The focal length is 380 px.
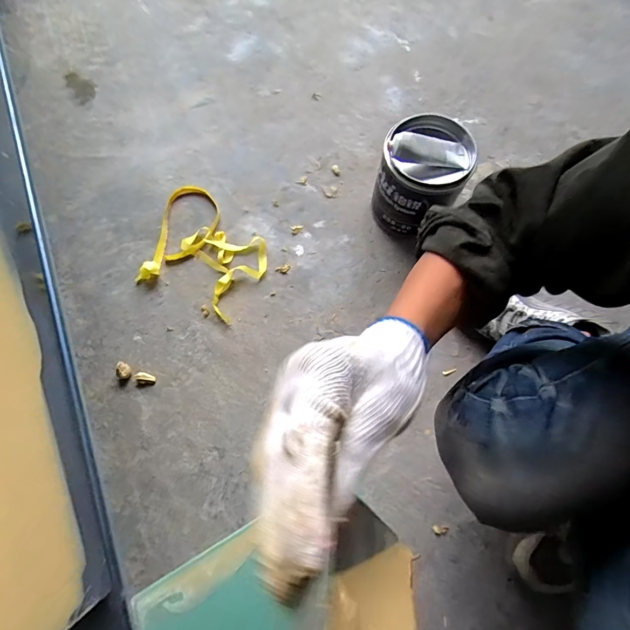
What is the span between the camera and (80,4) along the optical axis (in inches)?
36.61

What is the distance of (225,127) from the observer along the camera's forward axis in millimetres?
833

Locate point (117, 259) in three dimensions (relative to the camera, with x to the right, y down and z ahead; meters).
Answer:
(-0.379, -0.106, 0.728)

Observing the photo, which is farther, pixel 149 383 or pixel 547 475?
pixel 149 383

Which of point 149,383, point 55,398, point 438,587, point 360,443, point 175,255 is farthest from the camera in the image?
point 175,255

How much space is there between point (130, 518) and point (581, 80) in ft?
4.239

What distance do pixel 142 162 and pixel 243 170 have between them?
0.211 metres

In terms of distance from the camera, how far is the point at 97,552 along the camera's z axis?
9.18 inches

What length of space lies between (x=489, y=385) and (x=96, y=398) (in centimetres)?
61.8

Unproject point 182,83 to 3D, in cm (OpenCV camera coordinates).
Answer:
(-30.3, -52.6, 86.4)

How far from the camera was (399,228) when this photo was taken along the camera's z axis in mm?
725

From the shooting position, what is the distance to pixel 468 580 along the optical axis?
0.564 metres

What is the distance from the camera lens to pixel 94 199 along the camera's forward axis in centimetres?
75.9

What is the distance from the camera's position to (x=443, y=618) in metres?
0.549

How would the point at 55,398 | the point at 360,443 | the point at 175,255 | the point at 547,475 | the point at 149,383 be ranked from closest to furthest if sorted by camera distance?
the point at 360,443 → the point at 55,398 → the point at 547,475 → the point at 149,383 → the point at 175,255

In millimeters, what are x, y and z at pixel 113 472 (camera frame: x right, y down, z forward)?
(-327, 256, 617)

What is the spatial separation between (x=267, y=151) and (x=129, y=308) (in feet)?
1.411

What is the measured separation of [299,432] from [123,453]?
0.577 meters

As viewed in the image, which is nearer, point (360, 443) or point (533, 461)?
point (360, 443)

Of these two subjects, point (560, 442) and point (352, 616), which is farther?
point (560, 442)

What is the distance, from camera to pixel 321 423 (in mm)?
175

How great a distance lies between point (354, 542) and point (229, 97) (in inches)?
36.16

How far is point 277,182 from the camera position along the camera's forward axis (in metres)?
0.780
